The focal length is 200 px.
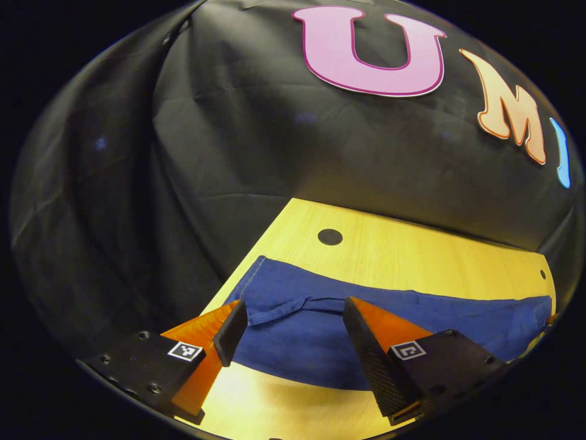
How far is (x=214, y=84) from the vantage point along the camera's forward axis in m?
0.338

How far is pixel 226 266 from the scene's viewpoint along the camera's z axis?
2.376 feet

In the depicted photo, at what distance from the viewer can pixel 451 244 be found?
36.0cm

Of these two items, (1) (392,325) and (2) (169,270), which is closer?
(1) (392,325)

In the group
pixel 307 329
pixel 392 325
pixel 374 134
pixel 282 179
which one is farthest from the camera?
pixel 282 179

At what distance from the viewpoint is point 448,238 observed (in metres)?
0.376

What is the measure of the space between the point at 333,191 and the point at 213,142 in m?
0.344

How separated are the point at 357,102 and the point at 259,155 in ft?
0.869

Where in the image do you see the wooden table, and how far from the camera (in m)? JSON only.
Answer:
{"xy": [406, 256], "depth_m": 0.347}

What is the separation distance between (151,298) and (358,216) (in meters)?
0.738

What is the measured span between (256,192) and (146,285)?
1.715 feet

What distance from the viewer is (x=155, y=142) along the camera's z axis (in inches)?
17.87

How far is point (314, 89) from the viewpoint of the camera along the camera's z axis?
29.9cm

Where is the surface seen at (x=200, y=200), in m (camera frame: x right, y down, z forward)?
(-0.292, -0.070, 0.565)

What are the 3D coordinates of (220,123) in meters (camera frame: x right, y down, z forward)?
(-0.183, -0.277, 0.412)

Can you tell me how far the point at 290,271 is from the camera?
0.321 meters

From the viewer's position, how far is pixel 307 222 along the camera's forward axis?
45.0 centimetres

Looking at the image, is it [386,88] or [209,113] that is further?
[209,113]
